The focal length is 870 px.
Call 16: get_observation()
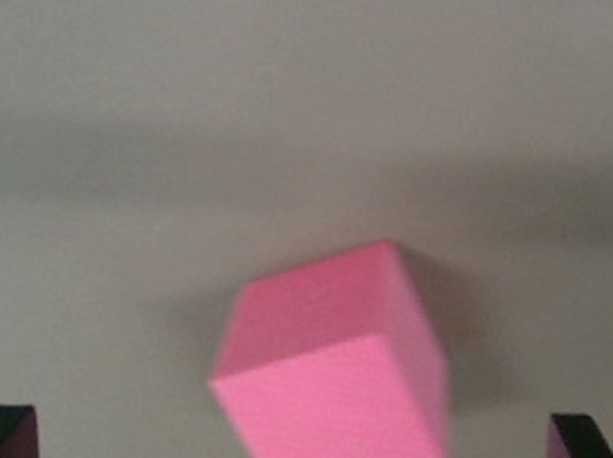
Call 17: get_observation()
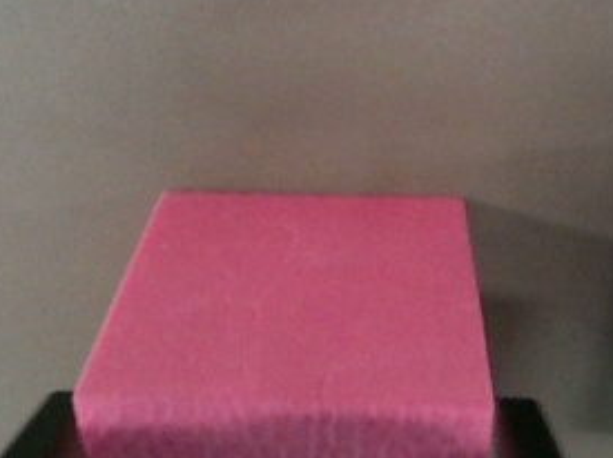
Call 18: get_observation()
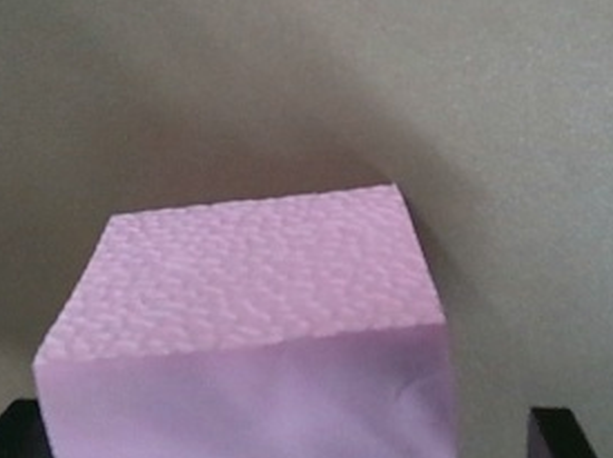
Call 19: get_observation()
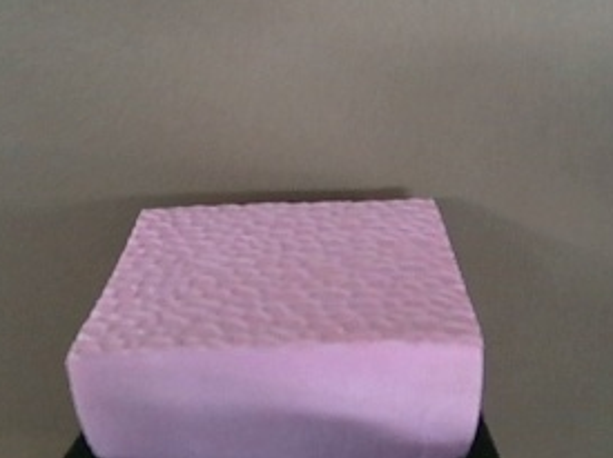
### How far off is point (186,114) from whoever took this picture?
Around 7.0 in

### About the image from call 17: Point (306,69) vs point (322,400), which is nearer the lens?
Point (322,400)

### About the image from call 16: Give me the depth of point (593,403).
Around 13.5 in

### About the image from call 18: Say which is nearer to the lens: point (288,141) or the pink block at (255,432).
The pink block at (255,432)

